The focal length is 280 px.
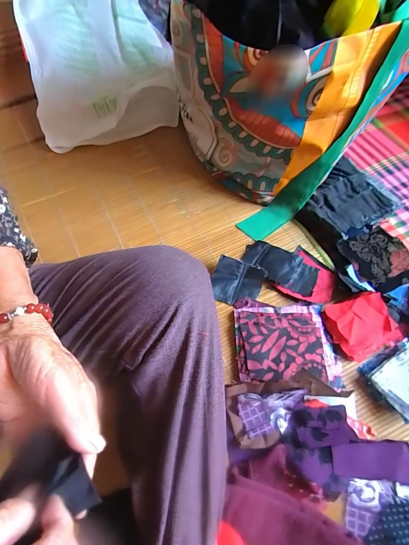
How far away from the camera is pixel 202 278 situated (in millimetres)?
271

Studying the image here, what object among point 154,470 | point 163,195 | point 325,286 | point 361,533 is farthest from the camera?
point 163,195

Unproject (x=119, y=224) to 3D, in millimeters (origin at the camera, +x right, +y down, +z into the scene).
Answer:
(-155, -82, 469)

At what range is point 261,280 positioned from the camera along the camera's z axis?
1.423ft

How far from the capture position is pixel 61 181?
48.8 centimetres

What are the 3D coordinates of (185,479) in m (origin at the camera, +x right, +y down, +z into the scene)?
(-0.022, 0.194, 0.250)

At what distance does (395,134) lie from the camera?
2.403 feet

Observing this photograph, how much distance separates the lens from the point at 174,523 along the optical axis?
0.808 ft

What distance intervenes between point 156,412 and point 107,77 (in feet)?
2.204

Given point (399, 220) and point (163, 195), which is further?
point (399, 220)

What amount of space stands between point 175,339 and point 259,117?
0.308 meters

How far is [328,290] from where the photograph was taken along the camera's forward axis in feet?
1.430

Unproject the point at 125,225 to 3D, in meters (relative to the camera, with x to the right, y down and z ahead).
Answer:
(-0.145, -0.080, 0.469)

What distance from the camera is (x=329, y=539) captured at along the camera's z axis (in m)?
0.299

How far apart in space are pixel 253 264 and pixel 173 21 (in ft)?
1.074

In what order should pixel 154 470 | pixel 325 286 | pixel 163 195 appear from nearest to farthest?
pixel 154 470 < pixel 325 286 < pixel 163 195

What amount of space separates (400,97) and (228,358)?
81.9 cm

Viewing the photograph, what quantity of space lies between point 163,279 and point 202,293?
4.1 cm

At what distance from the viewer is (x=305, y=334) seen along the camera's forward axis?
1.289ft

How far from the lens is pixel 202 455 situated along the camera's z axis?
26.1 cm

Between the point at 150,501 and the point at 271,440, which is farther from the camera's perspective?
the point at 271,440

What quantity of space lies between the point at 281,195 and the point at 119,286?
347 millimetres

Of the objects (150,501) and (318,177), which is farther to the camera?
(318,177)
